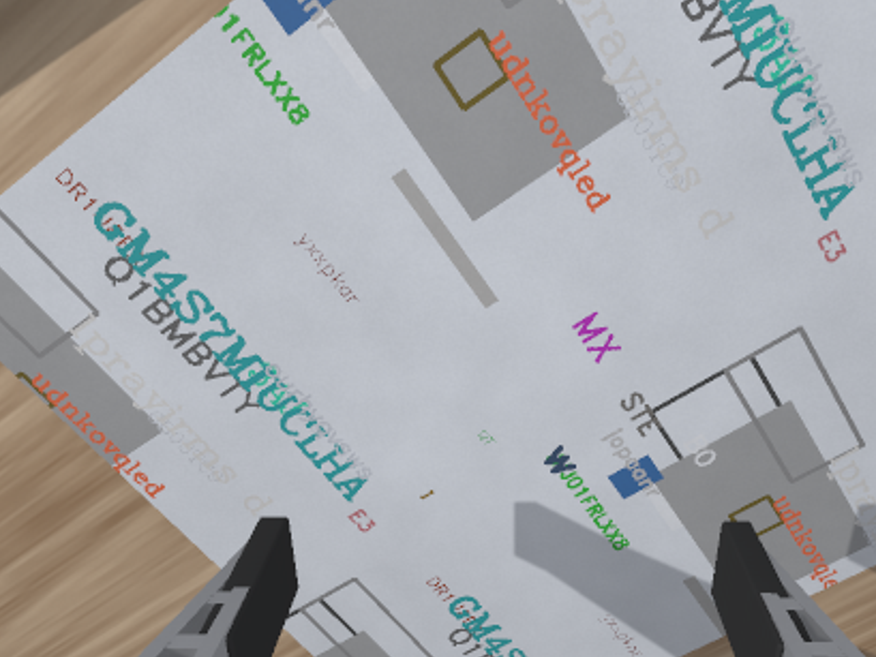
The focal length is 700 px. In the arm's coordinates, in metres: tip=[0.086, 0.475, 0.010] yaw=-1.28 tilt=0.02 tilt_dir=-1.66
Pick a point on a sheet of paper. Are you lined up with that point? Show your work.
Sheet of paper: at (622, 242)
Where the gripper would land: (501, 434)
Error right in the image ≈ 0.028 m
Error up in the image ≈ 0.050 m
Image right, in the arm's axes = (cos(yaw), sin(yaw)) = (cos(-1.28), sin(-1.28)) = (0.287, -0.958)
Image up, in the arm's axes = (-sin(yaw), cos(yaw)) = (0.958, 0.287)
Move = error right × image right + error up × image up = 0.028 × (0.287, -0.958) + 0.050 × (0.958, 0.287) = (0.056, -0.012) m
New position = tip + move = (0.086, 0.475) + (0.056, -0.012) = (0.142, 0.463) m
Length of the move = √(0.056² + (-0.012)²) = 0.057 m
Lined up (within 0.02 m)? 0.057 ≥ 0.02, so no
